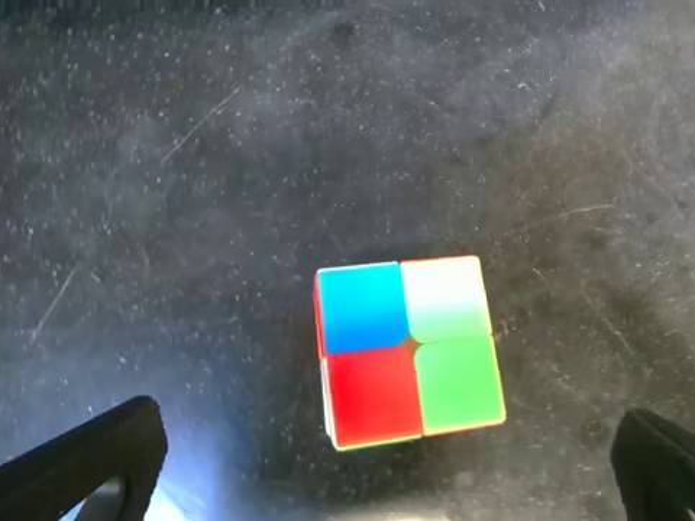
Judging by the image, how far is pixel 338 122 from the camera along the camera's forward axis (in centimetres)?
20.4

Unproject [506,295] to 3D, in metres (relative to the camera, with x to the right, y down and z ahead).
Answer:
(0.065, 0.014, 0.188)

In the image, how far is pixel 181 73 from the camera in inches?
8.12

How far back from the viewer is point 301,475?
16.8cm

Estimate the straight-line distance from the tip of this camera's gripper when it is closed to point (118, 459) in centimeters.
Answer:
5.0

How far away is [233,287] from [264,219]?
2.9 centimetres

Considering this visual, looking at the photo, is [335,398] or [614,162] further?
[614,162]

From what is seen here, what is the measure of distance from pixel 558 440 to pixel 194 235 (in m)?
0.161

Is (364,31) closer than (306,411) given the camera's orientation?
No

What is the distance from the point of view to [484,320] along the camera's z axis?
0.134 m

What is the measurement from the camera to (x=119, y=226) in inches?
7.42

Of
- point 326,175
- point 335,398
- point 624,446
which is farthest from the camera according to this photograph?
point 326,175

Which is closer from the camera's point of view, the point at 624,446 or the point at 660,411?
the point at 624,446

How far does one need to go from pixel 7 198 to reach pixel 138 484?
14.6 cm

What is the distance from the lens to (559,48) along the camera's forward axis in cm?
22.0

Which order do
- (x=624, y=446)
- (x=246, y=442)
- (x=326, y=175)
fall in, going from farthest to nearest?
(x=326, y=175)
(x=246, y=442)
(x=624, y=446)

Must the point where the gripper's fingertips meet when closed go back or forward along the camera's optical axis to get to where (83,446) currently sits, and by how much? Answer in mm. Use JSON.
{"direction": "back", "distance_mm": 20}

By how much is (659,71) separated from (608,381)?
6.10 inches

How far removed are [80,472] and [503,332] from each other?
15.0 cm

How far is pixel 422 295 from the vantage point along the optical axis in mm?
135

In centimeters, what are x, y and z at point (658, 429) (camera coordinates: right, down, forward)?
(5.7, 3.1, 8.1)

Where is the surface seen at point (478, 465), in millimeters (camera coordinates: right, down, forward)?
(49, 76, 171)

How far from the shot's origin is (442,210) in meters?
0.196

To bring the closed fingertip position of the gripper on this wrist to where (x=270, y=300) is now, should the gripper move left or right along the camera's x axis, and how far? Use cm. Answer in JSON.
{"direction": "left", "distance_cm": 3.8}

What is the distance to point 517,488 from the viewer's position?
0.169 meters

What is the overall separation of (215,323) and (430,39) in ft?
0.517

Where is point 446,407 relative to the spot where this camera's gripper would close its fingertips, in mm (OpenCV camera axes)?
(18, 9, 29)
